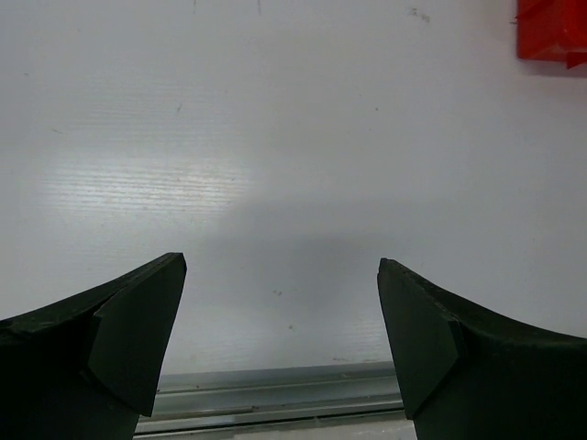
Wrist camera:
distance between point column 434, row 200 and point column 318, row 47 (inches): 8.1
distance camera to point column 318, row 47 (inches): 14.7
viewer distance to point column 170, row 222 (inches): 14.2
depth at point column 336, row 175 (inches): 15.1
